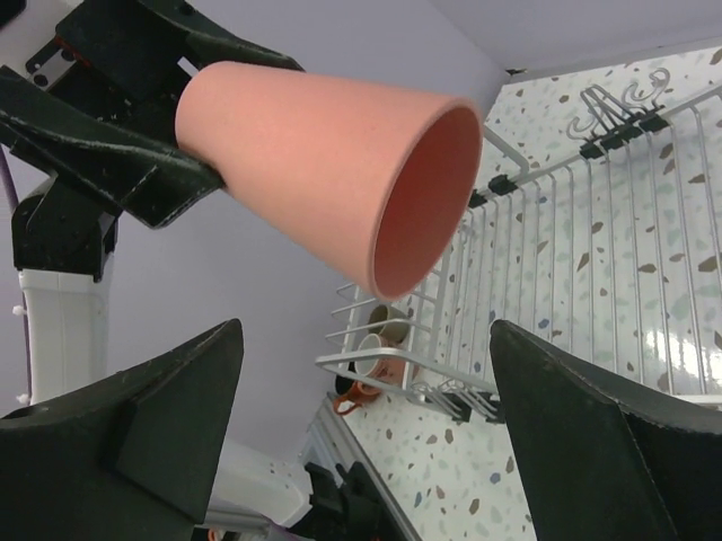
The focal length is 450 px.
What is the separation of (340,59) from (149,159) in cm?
62.1

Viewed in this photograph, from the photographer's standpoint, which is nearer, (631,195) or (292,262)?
(631,195)

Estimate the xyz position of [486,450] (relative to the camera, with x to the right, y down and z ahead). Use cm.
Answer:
(14.7, 21.8, 55.5)

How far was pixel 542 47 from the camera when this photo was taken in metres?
0.738

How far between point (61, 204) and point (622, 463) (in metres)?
0.367

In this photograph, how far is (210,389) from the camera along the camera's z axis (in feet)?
0.389

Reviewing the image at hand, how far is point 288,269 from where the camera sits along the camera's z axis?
0.807 metres

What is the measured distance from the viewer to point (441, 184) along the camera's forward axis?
0.195 meters

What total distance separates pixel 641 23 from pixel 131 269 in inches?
32.06

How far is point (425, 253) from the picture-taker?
7.81 inches

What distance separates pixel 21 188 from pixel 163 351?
0.318 metres

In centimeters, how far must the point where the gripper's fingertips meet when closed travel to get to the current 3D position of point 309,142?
7.0

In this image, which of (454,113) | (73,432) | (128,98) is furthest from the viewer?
(128,98)

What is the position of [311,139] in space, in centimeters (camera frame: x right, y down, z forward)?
(-2.1, -4.9, 15.8)

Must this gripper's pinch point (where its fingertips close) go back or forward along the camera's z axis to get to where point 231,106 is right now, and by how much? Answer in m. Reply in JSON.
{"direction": "forward", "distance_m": 0.035}

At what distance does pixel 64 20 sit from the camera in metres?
0.227

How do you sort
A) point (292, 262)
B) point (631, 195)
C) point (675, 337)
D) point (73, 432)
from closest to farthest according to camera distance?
point (73, 432) < point (675, 337) < point (631, 195) < point (292, 262)

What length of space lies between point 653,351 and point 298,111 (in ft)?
1.427

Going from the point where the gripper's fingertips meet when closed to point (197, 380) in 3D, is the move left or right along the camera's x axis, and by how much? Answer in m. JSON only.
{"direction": "left", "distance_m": 0.041}

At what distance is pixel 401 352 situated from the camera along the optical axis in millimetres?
386

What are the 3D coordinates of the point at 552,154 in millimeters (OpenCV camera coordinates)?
(272, -183, 659)

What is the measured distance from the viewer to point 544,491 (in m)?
0.104

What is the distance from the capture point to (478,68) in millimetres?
847

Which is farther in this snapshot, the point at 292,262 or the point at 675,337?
the point at 292,262

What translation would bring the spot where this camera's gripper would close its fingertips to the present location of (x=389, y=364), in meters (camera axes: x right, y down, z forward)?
(0.032, 0.117, 0.538)

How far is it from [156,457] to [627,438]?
8.7cm

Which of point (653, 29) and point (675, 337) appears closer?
point (675, 337)
